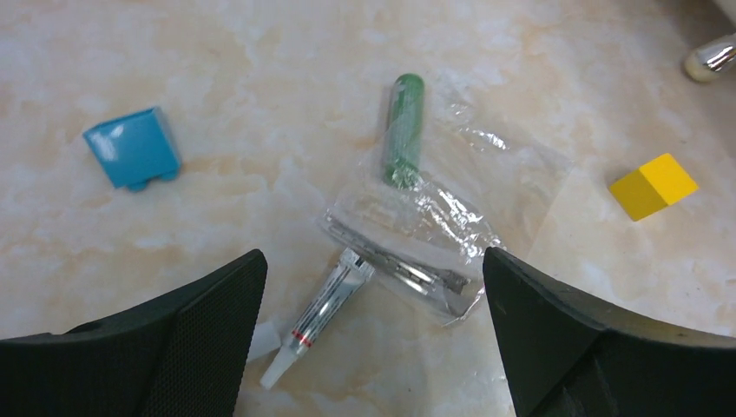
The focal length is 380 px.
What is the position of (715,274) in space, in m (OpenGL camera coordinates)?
(0.194, -0.038, -0.210)

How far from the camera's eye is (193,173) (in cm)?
20.1

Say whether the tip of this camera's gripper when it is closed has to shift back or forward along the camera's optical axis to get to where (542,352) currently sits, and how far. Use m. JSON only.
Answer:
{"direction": "back", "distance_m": 0.051}

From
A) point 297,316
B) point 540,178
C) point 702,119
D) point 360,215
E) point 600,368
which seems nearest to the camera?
point 600,368

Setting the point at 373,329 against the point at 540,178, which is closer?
the point at 373,329

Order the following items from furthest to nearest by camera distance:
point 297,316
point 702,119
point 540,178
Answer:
point 702,119 > point 540,178 > point 297,316

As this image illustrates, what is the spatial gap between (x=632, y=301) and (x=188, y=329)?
8.40 inches

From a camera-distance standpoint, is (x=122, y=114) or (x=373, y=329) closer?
(x=373, y=329)

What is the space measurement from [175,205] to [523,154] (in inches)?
7.80

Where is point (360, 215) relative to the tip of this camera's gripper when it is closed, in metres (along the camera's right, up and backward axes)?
(-0.007, 0.015, -0.051)

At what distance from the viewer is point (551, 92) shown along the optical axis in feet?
0.819

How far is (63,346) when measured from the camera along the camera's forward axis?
52mm

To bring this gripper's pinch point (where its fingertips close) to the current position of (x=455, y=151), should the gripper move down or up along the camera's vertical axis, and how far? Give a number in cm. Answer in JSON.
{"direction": "up", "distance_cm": 5.3}

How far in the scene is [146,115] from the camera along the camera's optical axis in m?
0.175

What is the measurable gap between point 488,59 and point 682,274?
0.574ft

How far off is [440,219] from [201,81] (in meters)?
0.163

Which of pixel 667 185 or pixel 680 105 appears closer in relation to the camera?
pixel 667 185

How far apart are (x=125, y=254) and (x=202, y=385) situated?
0.119 metres

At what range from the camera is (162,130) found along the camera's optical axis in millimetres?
182

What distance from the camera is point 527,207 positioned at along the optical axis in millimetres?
213

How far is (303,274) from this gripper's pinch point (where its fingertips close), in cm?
5.3

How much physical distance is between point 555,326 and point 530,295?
1.4cm

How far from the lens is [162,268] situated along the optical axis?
0.590 feet

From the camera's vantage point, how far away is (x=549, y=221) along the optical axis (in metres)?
0.212

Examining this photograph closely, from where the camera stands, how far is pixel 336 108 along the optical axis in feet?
0.743

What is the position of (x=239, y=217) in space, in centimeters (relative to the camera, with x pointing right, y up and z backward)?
(-6.9, -0.5, -19.4)

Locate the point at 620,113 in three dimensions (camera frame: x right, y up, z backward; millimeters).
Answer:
(165, 64, -249)
